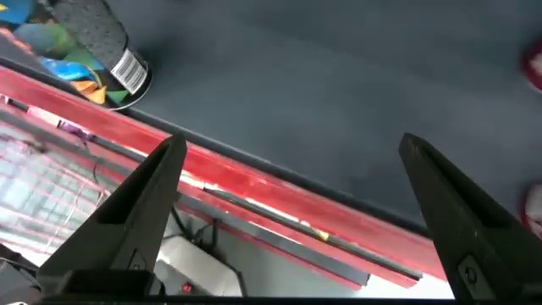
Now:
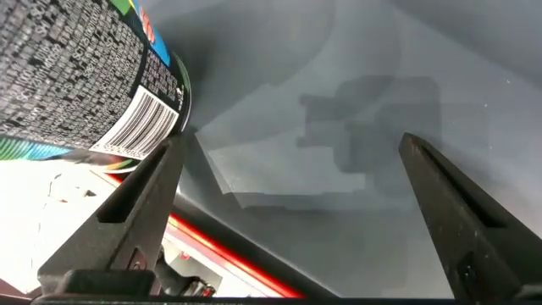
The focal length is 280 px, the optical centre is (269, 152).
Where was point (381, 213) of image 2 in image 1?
[234, 104]
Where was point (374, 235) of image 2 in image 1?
[231, 114]
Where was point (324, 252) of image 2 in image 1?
[206, 124]
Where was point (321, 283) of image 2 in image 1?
[205, 139]
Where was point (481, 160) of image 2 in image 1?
[283, 74]
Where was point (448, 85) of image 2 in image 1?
[264, 46]
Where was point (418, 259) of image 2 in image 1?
[253, 121]
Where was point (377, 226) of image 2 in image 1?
[232, 110]
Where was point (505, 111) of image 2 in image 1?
[293, 52]
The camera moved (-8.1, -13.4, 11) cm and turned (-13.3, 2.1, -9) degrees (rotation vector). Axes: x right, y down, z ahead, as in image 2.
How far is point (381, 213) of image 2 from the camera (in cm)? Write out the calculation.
Match in image 1: (234, 104)
Lens distortion: small
With the camera's turn undone = (234, 104) rotated by (13.3, -2.1, 9) degrees = (235, 27)
Shift in y = 27 - 213 = -186 px
Pixels from centre = 27 - 152 = -125 px
Depth = (focal length · move down - pixels from centre · move ahead) / shift = (280 · (-13.4) - (-125) · 11) / (-186) = (-3752 - (-1375)) / (-186) = -2377 / (-186) = 12.8 cm
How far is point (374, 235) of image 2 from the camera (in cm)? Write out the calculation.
Match in image 1: (231, 114)
Lens distortion: small
With the camera's turn undone = (231, 114) rotated by (13.3, -2.1, 9) degrees = (230, 37)
Shift in y = 37 - 235 = -198 px
Pixels from centre = 37 - 152 = -115 px
Depth = (focal length · move down - pixels from centre · move ahead) / shift = (280 · (-13.4) - (-115) · 11) / (-198) = (-3752 - (-1265)) / (-198) = -2487 / (-198) = 12.6 cm
